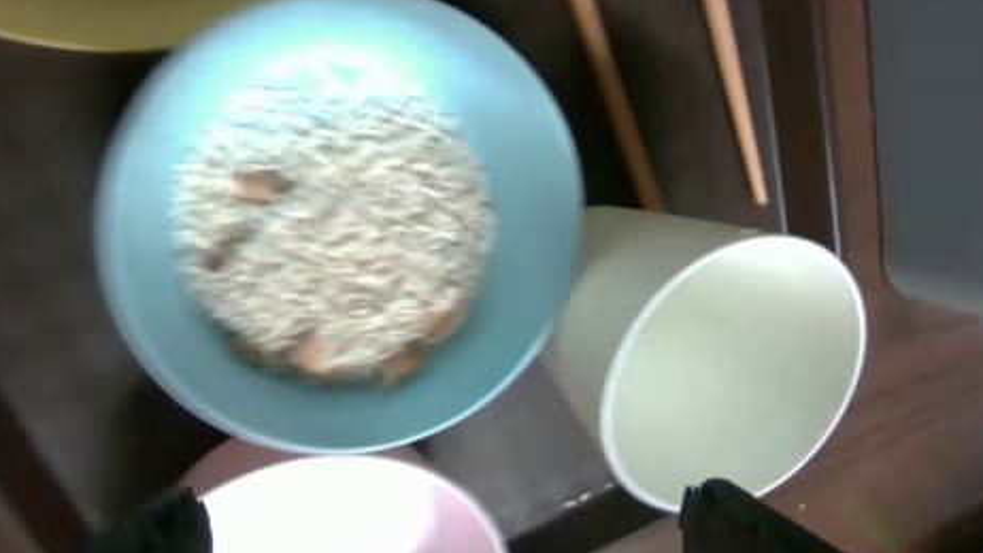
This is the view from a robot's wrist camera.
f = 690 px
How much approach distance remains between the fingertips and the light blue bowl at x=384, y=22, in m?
Roughly 0.109m ahead of the tips.

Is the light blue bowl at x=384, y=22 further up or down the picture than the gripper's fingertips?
The light blue bowl at x=384, y=22 is further up in the picture.

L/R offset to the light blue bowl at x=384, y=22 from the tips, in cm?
It's 1.3cm left.

